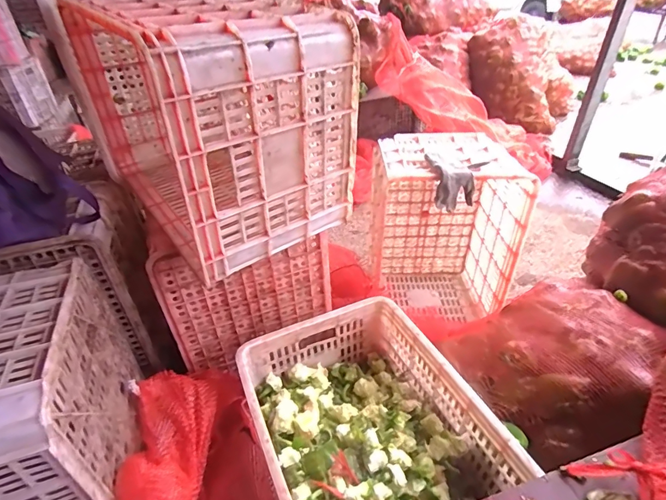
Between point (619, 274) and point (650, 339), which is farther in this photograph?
point (619, 274)

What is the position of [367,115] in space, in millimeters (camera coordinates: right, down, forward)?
(195, -766, 2244)

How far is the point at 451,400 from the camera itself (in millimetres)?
730

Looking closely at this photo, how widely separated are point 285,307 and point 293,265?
0.112 meters

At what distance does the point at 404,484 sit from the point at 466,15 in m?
2.624

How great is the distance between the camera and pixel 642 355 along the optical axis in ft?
2.208

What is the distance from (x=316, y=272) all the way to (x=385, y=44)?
135.6cm

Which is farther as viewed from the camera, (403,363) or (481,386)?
(403,363)

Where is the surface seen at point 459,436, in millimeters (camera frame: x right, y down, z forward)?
(232, 341, 713)

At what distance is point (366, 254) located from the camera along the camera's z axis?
4.783 feet

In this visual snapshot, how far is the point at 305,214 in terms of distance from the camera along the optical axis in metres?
0.636

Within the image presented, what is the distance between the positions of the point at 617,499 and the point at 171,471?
23.33 inches

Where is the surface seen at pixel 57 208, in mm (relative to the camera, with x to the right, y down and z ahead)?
(-518, -78, 731)

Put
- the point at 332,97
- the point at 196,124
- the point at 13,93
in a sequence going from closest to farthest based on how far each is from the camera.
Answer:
the point at 196,124
the point at 332,97
the point at 13,93

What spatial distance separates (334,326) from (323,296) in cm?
7.8

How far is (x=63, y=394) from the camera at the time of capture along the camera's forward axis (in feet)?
1.618

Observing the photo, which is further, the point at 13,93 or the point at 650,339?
the point at 13,93

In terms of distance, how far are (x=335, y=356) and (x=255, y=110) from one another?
1.968 feet

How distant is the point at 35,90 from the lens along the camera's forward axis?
6.771 feet

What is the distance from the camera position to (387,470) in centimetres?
64.7

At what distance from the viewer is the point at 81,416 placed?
52.7 cm

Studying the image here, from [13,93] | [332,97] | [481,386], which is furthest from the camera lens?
[13,93]

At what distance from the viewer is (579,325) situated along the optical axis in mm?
751
